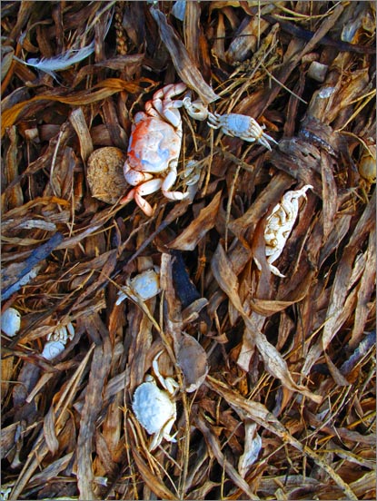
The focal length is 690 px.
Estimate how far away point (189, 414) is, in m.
0.345
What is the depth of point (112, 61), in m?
0.332
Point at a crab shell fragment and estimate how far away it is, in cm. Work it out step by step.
Position in the image: (282, 225)
Endpoints: (269, 267), (305, 184)
Span in pixels = sqrt((305 - 269)**2 + (267 - 184)**2) = 90 px
Actual span ~ 4.4 cm
Distance = focal length * actual span / span in pixels = 690 * 4.4 / 90 = 33.7 cm
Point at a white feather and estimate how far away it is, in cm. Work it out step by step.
Position in the image: (59, 60)
Endpoints: (19, 62), (94, 50)
Span in pixels = sqrt((94 - 19)**2 + (62 - 50)**2) = 76 px
Actual span ~ 3.6 cm
Distance = focal length * actual span / span in pixels = 690 * 3.6 / 76 = 32.7 cm
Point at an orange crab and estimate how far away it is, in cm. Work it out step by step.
Position in the image: (155, 148)
Endpoints: (143, 211), (167, 85)
Span in pixels = sqrt((167 - 143)**2 + (211 - 85)**2) = 128 px
Actual span ~ 6.3 cm
Distance = focal length * actual span / span in pixels = 690 * 6.3 / 128 = 34.0 cm
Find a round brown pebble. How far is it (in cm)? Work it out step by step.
Position in the image: (106, 174)
Endpoints: (106, 147), (107, 202)
Span in pixels = sqrt((107 - 106)**2 + (202 - 147)**2) = 55 px
Actual span ~ 2.8 cm
Distance = focal length * actual span / span in pixels = 690 * 2.8 / 55 = 35.1 cm
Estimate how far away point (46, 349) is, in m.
0.349
